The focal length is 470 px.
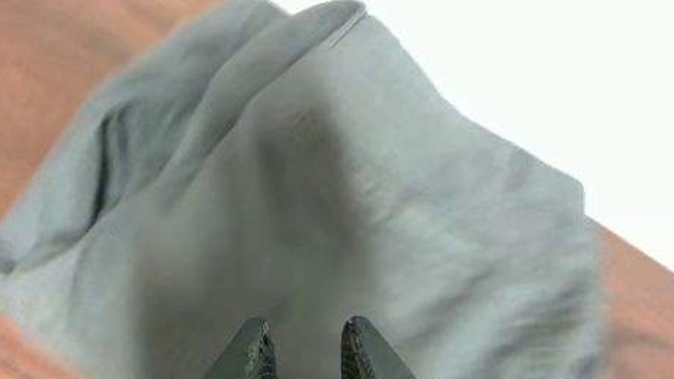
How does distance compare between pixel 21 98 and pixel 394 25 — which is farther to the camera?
pixel 394 25

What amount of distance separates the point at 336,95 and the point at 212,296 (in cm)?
13.2

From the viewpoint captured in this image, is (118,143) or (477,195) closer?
(118,143)

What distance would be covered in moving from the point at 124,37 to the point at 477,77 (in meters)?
0.23

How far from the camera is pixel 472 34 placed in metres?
0.30

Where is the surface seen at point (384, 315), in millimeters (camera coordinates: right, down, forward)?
(24, 66, 249)

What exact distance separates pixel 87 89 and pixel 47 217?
0.10 meters

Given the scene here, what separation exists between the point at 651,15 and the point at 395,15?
5.47 inches

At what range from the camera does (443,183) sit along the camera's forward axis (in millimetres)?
288

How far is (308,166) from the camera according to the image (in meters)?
0.25

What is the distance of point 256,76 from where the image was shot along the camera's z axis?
0.27 meters

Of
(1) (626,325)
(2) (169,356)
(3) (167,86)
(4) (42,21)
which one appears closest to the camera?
(2) (169,356)

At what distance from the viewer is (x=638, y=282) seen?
373 millimetres

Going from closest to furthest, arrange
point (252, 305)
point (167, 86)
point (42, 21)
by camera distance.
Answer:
point (252, 305)
point (167, 86)
point (42, 21)

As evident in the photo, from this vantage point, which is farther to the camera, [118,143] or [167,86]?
[167,86]

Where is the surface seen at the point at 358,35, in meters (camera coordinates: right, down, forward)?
(0.013, -0.096, 0.294)

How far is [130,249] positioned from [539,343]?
0.716 ft

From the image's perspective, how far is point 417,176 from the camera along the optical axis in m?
0.28

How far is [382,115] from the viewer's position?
280 millimetres

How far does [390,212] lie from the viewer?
26.7 cm

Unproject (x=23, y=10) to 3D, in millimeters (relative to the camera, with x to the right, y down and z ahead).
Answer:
(-190, -108, 269)

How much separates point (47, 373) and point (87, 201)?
0.08m

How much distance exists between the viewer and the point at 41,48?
10.38 inches
